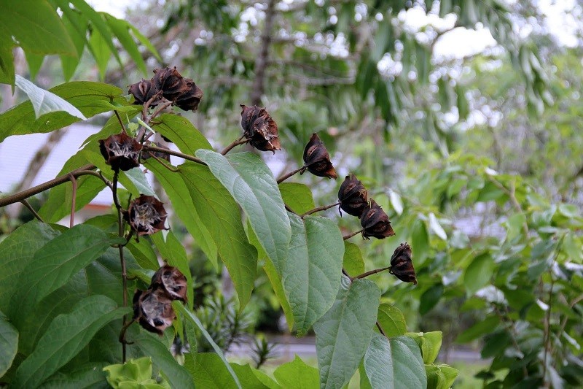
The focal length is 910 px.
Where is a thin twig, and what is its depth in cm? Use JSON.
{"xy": [173, 153], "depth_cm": 86.1}
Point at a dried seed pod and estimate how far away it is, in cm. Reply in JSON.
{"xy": [153, 310], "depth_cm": 76.6}
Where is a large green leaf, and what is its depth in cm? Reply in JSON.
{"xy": [223, 226], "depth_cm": 86.8}
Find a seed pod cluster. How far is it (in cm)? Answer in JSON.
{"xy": [167, 90], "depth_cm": 93.4}
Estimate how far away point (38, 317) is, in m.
0.817
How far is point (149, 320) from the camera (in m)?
0.758
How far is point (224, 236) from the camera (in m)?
0.867
